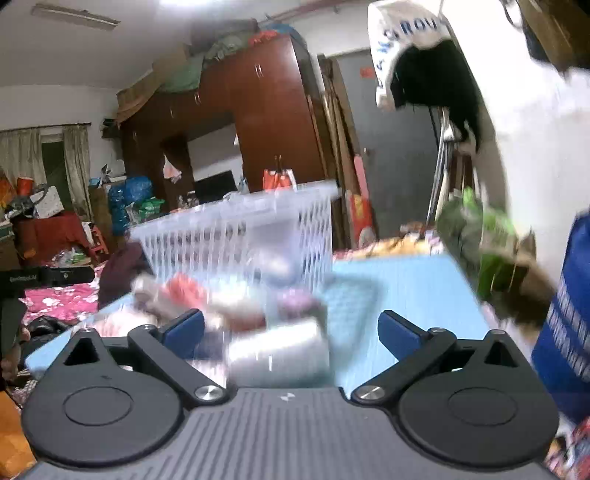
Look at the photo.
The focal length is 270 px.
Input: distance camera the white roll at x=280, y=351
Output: I'd estimate 18 cm.
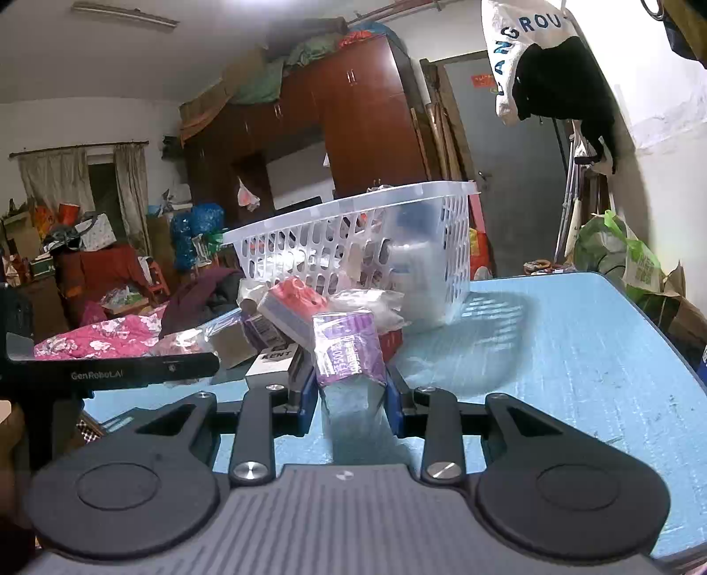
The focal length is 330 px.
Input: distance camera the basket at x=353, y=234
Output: I'd estimate 28 cm.
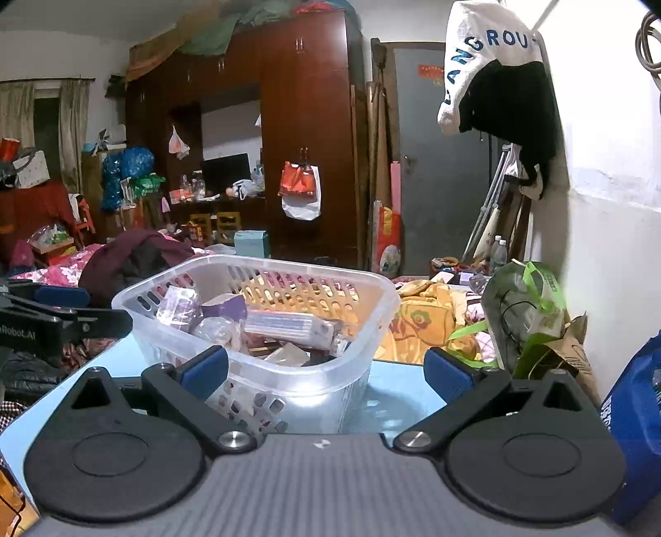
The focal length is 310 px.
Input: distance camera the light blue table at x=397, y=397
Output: I'd estimate 33 cm.
